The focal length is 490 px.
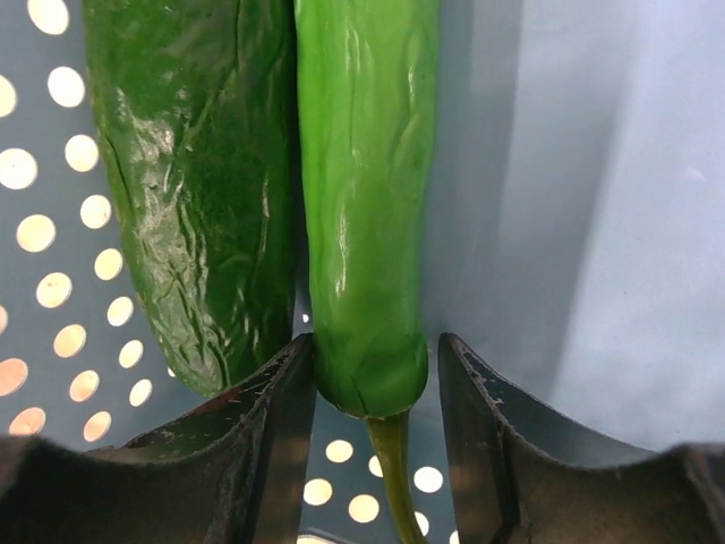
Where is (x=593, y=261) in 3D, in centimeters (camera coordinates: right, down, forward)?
(6.0, -0.3, 12.3)

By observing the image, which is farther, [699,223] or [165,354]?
[165,354]

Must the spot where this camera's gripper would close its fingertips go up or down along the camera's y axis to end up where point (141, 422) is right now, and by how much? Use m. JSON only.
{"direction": "down", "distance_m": 0.023}

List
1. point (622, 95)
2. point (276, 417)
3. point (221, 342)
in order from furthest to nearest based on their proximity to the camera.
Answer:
1. point (221, 342)
2. point (622, 95)
3. point (276, 417)

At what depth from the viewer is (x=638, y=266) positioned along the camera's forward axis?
11.9 centimetres

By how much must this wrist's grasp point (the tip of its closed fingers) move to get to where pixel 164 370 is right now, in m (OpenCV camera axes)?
(-0.064, 0.008, 0.002)

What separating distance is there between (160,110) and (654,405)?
0.147 metres

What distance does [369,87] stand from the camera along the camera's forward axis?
0.314 ft

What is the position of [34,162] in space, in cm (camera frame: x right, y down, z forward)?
(-6.9, -2.3, 10.6)

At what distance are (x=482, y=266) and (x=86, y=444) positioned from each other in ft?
0.381

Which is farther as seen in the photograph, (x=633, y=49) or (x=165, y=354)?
(x=165, y=354)

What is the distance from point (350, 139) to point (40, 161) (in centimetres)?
6.7

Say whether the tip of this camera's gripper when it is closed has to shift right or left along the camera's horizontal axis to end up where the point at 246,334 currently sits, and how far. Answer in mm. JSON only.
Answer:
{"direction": "left", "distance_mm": 34}

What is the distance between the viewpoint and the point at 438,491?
0.479ft

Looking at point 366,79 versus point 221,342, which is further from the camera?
point 221,342

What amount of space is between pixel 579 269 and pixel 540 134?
3.7 centimetres

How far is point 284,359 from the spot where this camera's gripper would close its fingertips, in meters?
0.040

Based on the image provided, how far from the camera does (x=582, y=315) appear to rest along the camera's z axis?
0.426 feet

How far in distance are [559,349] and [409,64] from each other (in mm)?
89

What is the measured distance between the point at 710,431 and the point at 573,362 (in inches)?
1.64

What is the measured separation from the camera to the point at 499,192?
125mm

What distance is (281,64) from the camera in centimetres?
10.7

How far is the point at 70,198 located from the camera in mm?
116

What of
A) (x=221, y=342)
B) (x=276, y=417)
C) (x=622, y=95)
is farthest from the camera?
(x=221, y=342)

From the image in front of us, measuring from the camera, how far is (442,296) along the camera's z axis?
14.4 centimetres

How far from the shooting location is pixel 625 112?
0.106m

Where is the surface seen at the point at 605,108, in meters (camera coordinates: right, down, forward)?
(0.055, -0.037, 0.107)
